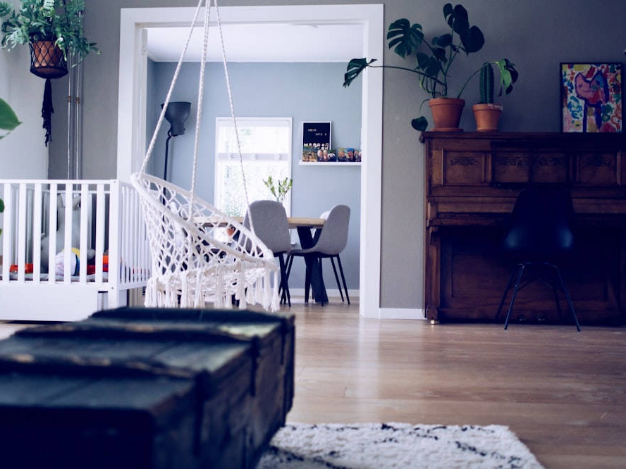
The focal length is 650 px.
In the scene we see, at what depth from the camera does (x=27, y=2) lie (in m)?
4.05

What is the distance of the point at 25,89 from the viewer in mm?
4339

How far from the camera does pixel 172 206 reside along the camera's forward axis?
9.92 ft

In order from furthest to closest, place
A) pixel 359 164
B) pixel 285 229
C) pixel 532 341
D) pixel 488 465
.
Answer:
pixel 359 164 → pixel 285 229 → pixel 532 341 → pixel 488 465

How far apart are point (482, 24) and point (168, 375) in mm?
4328

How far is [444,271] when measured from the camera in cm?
429

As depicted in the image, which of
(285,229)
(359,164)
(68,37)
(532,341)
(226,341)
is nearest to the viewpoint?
(226,341)

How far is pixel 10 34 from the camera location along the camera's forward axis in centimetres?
401

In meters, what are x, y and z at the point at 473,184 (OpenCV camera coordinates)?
(1.03, -0.33, 4.20)

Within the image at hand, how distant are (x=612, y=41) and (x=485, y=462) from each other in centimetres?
404

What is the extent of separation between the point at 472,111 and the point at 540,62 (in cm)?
57

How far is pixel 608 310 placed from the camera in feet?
14.0

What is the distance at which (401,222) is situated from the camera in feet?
14.6

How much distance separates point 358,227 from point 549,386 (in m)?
4.98

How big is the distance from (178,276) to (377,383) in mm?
899

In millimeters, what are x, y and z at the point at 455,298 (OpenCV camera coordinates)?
(934, 420, 4280)

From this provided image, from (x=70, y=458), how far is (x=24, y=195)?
3578 millimetres

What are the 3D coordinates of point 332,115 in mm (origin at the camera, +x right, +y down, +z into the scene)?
(216, -1336, 7241)

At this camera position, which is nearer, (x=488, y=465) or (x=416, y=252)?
(x=488, y=465)

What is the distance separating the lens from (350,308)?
5.34 m

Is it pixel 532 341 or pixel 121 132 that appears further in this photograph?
pixel 121 132

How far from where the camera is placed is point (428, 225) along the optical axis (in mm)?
4159

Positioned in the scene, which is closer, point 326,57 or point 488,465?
point 488,465
